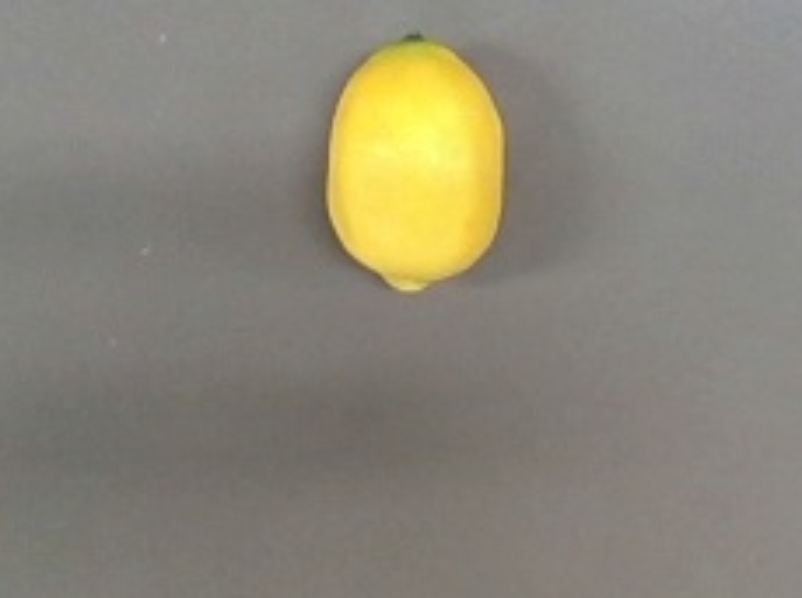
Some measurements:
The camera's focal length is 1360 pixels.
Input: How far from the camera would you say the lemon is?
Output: 45.9 cm
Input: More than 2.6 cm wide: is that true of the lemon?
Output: yes
